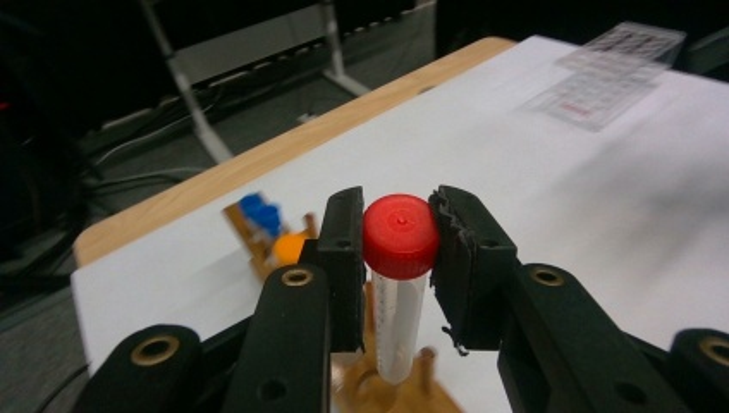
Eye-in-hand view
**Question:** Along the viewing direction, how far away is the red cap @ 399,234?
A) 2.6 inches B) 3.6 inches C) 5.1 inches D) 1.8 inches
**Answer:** B

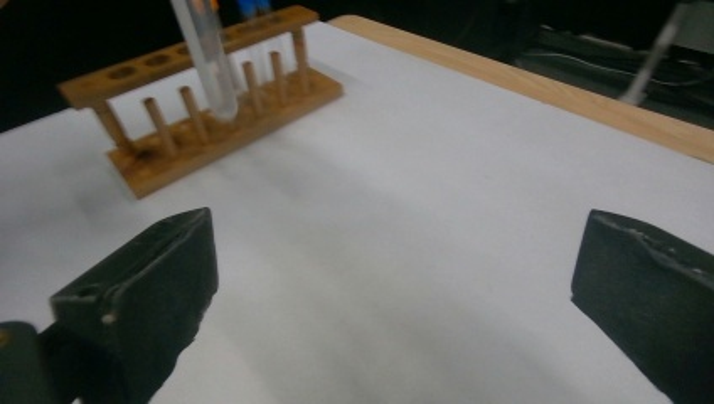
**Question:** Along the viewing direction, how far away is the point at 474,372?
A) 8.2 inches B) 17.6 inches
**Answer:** A

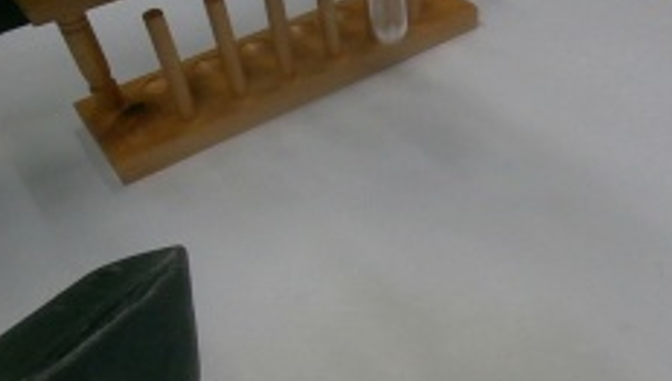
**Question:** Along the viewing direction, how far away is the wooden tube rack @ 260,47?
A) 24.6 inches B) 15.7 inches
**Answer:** B

